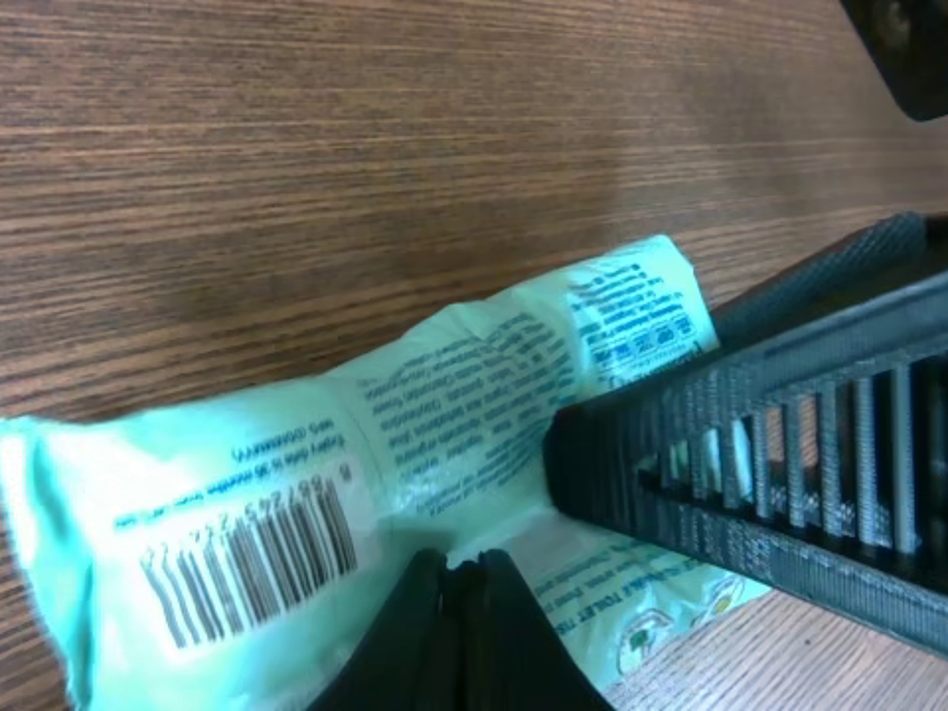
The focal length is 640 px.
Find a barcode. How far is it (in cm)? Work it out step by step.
Location: (251, 565)
Edges: (233, 517), (277, 616)
Size in the image = √((277 − 233)² + (616 − 517)²) = 108 px
Real size ≈ 1.6 cm
Depth = focal length × real size ÷ size in the image = 640 × 1.6 ÷ 108 = 9.5 cm
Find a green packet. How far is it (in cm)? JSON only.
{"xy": [224, 516], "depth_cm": 9.3}
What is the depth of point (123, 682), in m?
0.086
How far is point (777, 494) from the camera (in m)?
0.096
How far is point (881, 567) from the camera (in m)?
0.086
